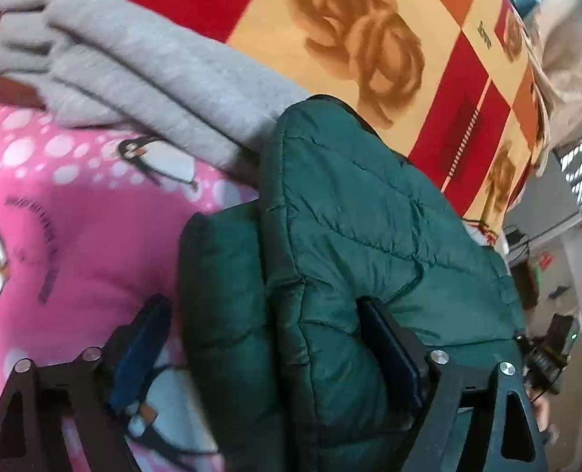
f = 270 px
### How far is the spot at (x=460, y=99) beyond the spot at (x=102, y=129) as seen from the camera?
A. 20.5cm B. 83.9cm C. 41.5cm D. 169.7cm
A

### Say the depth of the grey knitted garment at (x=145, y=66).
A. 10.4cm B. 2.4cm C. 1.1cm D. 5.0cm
A

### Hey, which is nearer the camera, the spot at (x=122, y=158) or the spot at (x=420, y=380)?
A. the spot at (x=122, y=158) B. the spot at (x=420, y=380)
B

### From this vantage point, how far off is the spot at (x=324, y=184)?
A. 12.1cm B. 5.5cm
A

